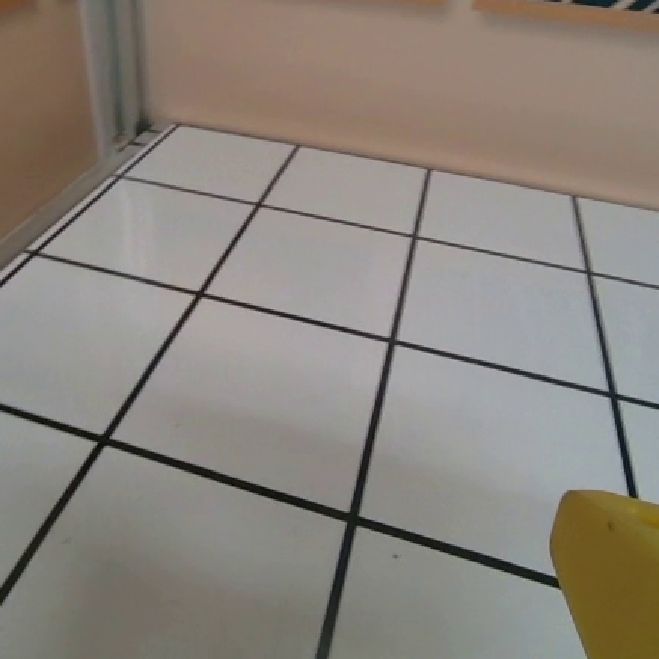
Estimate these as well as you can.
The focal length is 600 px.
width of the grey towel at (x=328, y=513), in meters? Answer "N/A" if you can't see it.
N/A

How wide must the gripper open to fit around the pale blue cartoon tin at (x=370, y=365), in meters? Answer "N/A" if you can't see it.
N/A

